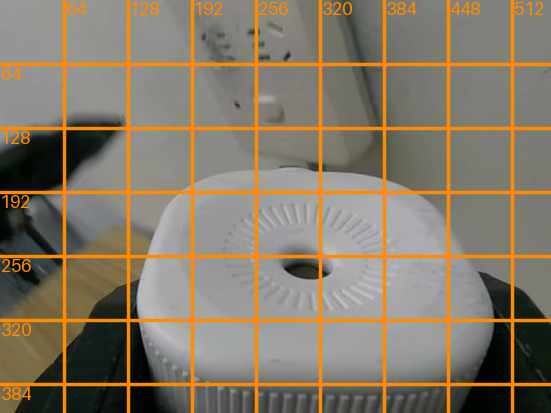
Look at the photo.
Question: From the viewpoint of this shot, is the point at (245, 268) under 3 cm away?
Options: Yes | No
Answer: No

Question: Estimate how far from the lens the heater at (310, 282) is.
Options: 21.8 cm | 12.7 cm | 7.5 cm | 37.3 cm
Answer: 7.5 cm

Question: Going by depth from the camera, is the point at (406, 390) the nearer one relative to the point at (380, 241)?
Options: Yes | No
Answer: Yes

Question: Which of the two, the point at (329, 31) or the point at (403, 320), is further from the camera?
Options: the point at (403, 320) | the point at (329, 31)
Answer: the point at (329, 31)

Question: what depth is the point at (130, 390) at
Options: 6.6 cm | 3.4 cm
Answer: 6.6 cm

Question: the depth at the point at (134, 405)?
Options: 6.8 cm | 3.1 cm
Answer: 6.8 cm

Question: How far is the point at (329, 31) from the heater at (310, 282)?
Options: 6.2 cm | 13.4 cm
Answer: 13.4 cm

